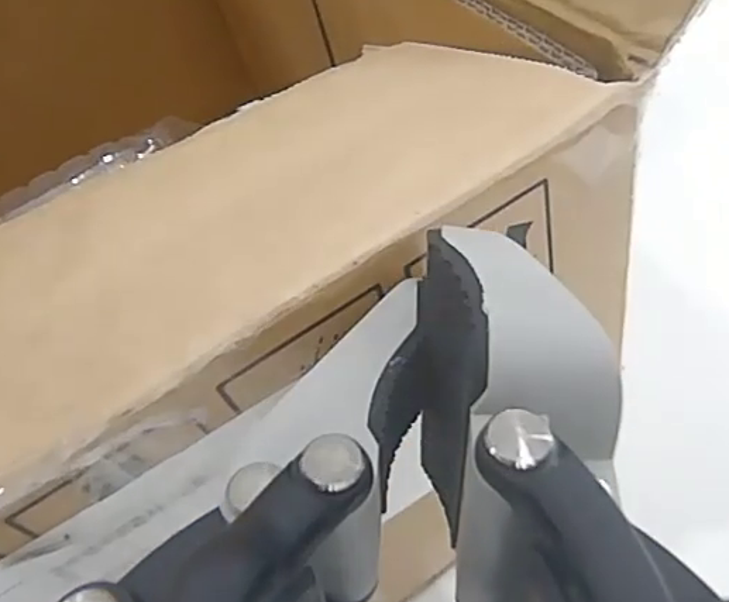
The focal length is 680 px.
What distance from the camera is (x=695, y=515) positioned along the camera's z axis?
22.3 centimetres

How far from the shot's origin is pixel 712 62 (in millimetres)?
351

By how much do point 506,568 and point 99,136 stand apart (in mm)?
359

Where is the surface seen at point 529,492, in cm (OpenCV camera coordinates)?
(1.8, 2.2, 7.6)

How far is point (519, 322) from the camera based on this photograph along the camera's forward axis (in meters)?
0.092

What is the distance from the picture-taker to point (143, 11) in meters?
0.354

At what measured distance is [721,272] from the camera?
0.903ft

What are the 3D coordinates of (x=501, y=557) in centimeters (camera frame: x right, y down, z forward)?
(1.6, 3.2, 8.3)

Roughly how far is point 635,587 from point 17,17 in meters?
0.365

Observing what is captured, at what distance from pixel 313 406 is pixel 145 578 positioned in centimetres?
3.0

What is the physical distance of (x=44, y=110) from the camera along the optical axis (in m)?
0.360

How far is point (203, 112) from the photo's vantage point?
39.8cm

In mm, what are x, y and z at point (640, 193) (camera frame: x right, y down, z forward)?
(128, -49, 310)

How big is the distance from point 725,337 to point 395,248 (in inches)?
7.79

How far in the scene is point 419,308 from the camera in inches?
4.37

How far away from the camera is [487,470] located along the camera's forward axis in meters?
0.079
